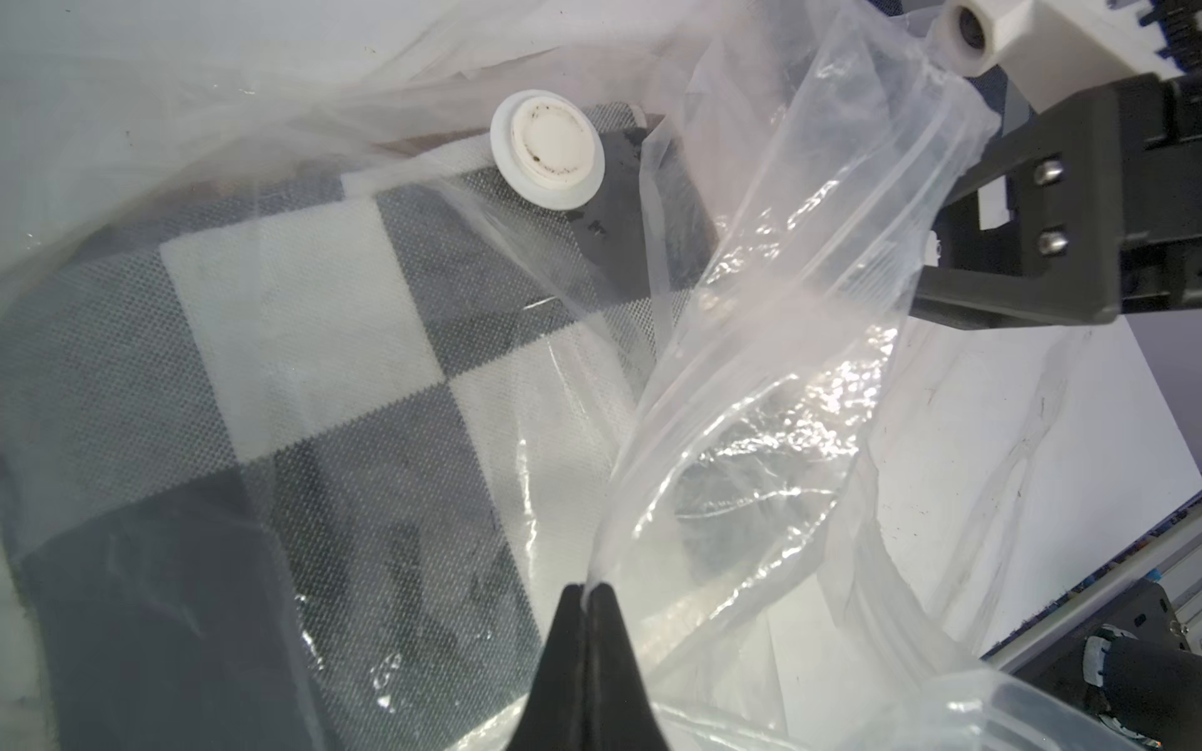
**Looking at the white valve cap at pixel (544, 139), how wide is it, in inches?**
2.3 in

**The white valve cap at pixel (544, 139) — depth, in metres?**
0.194 m

